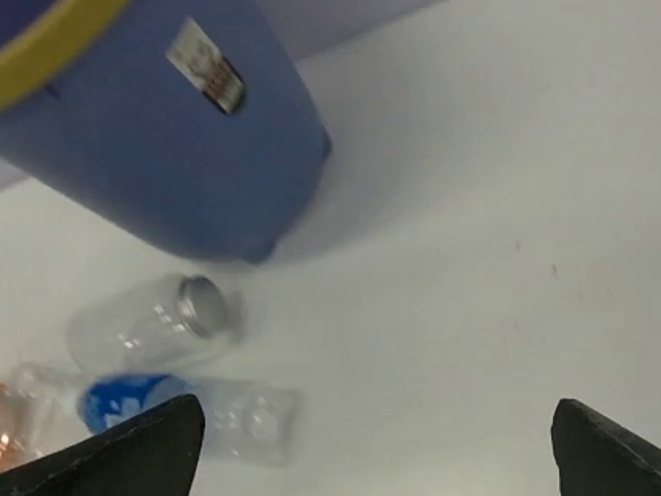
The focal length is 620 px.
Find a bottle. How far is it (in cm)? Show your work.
Location: (173, 319)
Endpoints: (70, 348), (228, 304)
Size in pixels = √((228 − 70)² + (348 − 304)²) = 164 px
Real size ≈ 14.6 cm
Distance from the camera = focal length × real size ÷ size in pixels = 620 × 14.6 ÷ 164 = 55.2 cm
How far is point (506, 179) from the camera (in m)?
0.50
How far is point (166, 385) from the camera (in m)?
0.49
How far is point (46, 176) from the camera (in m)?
0.42
